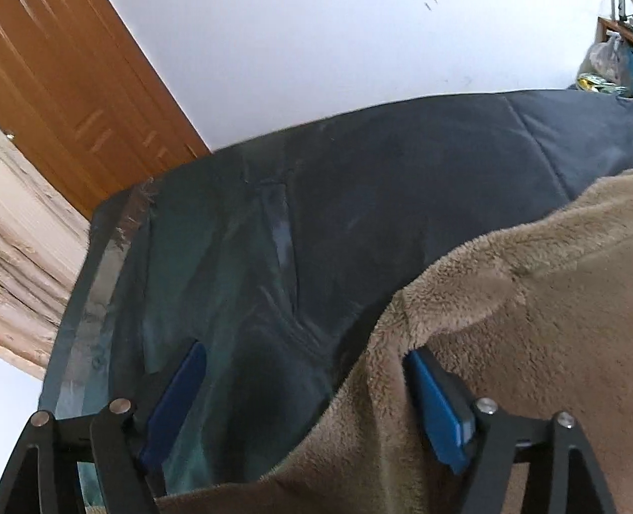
quick check: the spot at (120, 379) or the spot at (342, 499) closer to cam?
=> spot at (342, 499)
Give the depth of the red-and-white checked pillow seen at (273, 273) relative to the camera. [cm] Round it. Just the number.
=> not in the image
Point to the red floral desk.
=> no red floral desk in view
I'd like the distance from the camera to the spot at (246, 294). [cm] Round it. Just the number.
=> 17
So how far away from us is the dark blue-green bed cover seen at (358, 180) in this picture (cm)? Round it. Just the number.
=> 19
